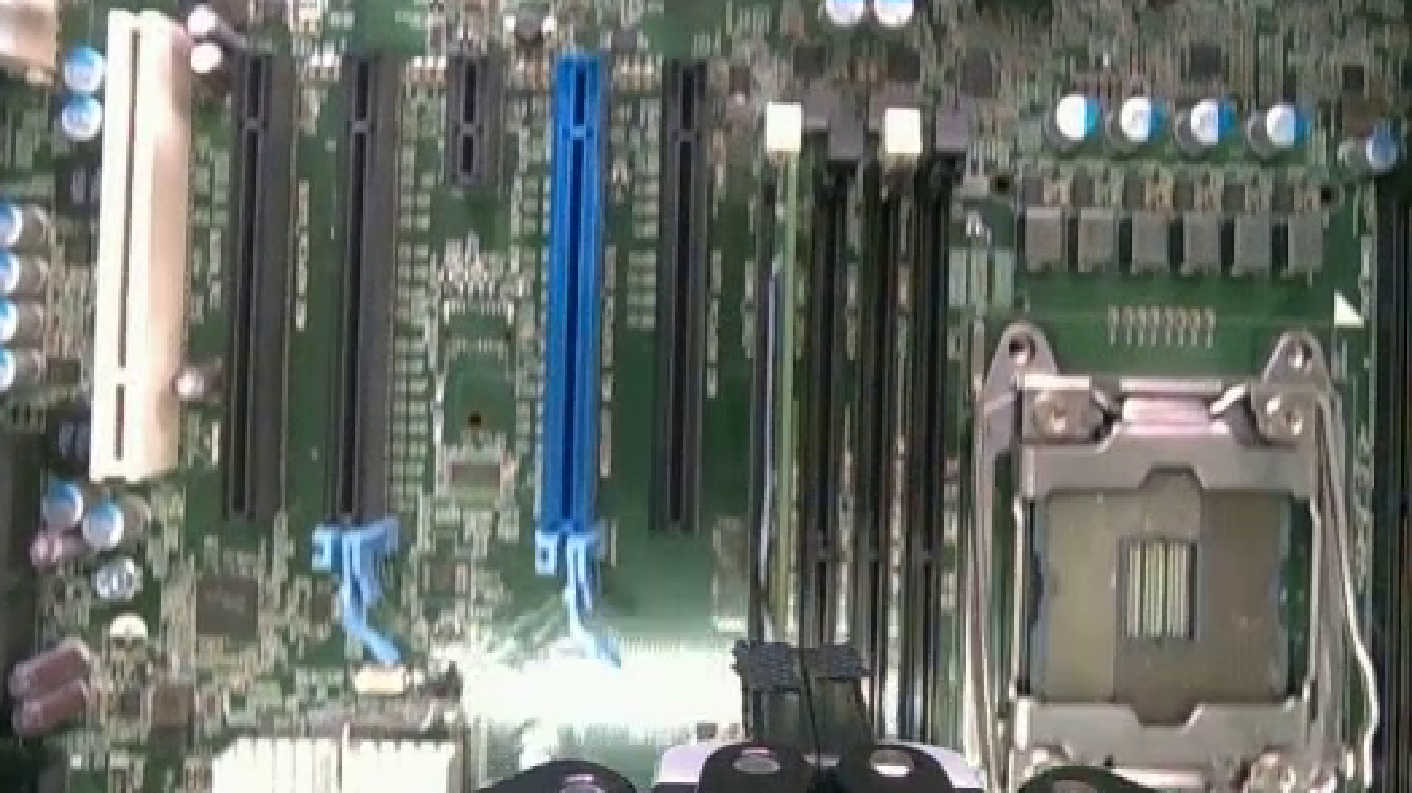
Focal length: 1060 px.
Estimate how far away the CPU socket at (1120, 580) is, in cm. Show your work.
Actual span ≈ 7.7 cm
Edge pixels: (970, 575), (1352, 590)
Span in the image = √((1352 - 970)² + (590 - 575)²) = 382 px
Depth = focal length × actual span / span in the image = 1060 × 7.7 / 382 = 21.4 cm
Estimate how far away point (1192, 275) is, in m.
0.213
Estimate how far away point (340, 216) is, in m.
0.208
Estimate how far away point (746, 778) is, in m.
0.096
